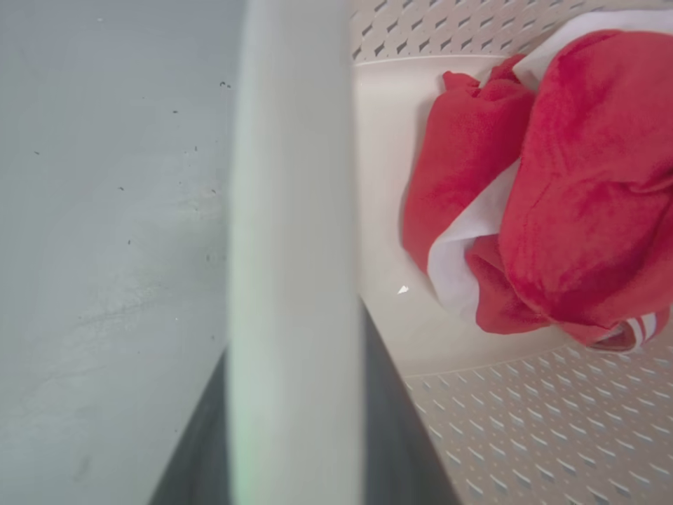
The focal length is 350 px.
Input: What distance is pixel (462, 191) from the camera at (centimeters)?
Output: approx. 19.5 cm
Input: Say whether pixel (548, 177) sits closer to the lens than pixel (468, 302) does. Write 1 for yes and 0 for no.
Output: 1
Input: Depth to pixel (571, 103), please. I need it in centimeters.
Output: approx. 15.4 cm
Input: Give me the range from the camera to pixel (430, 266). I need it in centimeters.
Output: approx. 20.8 cm
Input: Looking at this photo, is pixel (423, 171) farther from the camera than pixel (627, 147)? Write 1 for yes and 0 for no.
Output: 1
